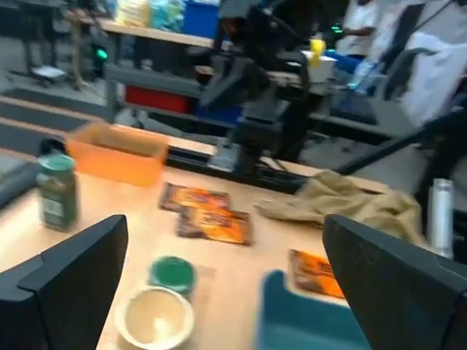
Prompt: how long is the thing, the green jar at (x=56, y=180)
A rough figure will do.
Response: around 11 cm

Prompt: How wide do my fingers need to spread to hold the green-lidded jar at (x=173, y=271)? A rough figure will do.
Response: My estimate is 4 cm.

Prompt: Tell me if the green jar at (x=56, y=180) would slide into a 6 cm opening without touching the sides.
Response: Yes

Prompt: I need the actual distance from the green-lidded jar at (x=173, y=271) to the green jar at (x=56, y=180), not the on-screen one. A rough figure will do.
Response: 24 cm or so.

